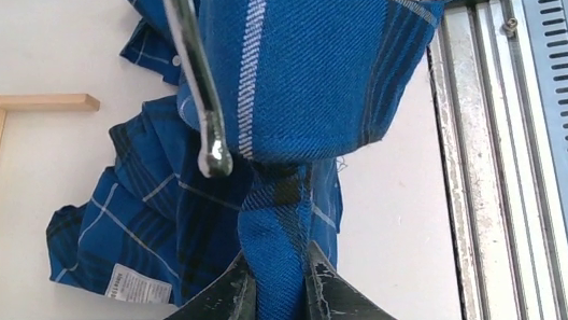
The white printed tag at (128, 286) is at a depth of 0.392 meters.
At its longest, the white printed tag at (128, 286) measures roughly 0.057 meters.
